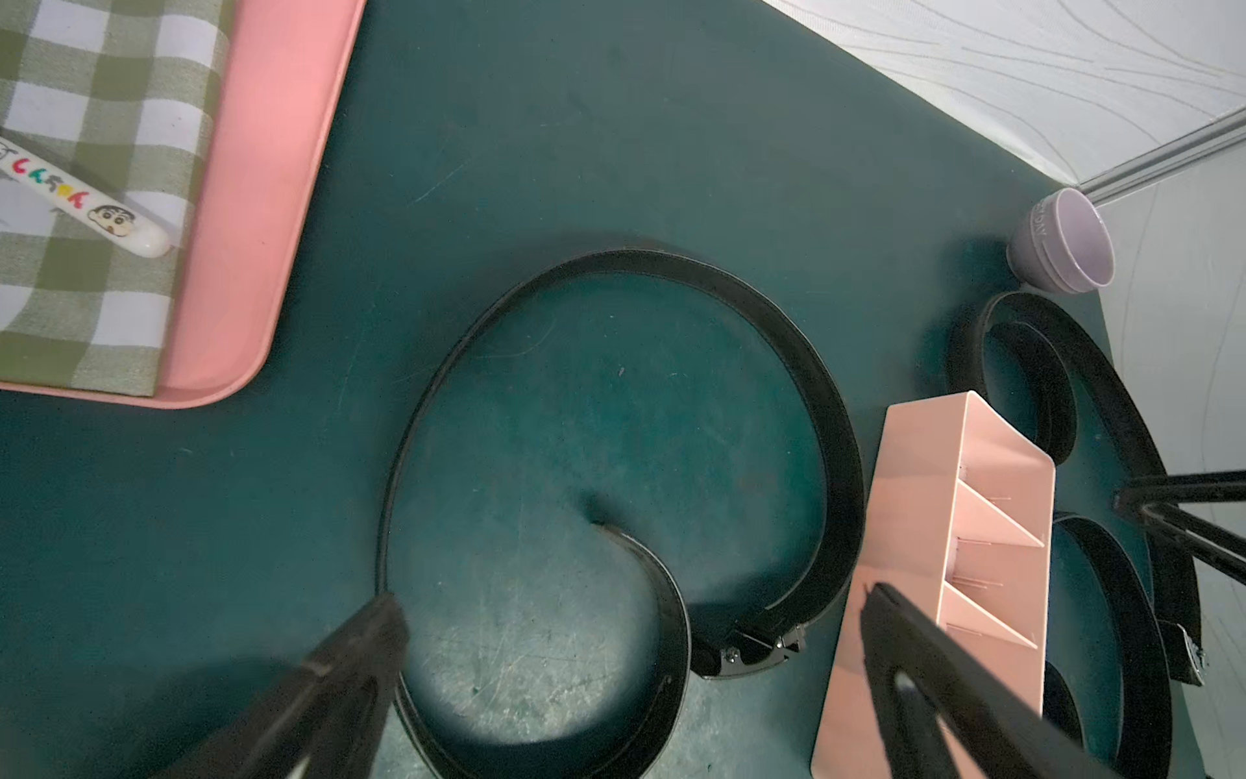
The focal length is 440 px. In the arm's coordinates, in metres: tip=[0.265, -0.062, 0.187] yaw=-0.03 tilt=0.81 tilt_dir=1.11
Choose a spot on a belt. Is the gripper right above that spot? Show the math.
Belt: pixel (763, 639)
Spot straight below the gripper: (498, 549)
Error right in the picture ~ 0.165 m
Error up in the picture ~ -0.056 m
Picture right, in the arm's axes = (cos(yaw), sin(yaw)) = (cos(-0.03), sin(-0.03)) = (1.000, -0.030)
Picture up, in the arm's axes = (-sin(yaw), cos(yaw)) = (0.030, 1.000)
Move = error right * picture right + error up * picture up = 0.165 * (1.000, -0.030) + (-0.056) * (0.030, 1.000) = (0.163, -0.061) m
Goal = tip + move = (0.265, -0.062) + (0.163, -0.061) = (0.428, -0.123) m
Distance to move = sqrt(0.163**2 + (-0.061)**2) = 0.174 m
Lined up (within 0.02 m)? 0.174 >= 0.02, so no
